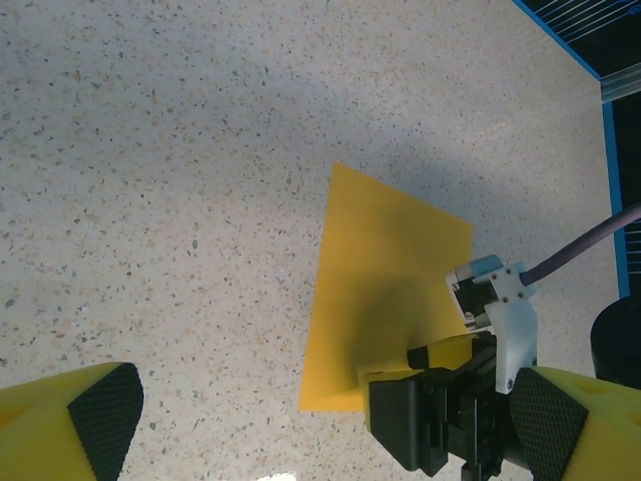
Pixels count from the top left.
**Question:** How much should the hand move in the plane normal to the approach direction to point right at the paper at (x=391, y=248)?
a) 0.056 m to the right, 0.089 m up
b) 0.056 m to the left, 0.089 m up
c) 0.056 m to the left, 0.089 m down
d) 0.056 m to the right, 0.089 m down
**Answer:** d) 0.056 m to the right, 0.089 m down

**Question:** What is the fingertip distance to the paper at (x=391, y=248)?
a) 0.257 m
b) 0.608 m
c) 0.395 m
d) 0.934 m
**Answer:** a) 0.257 m

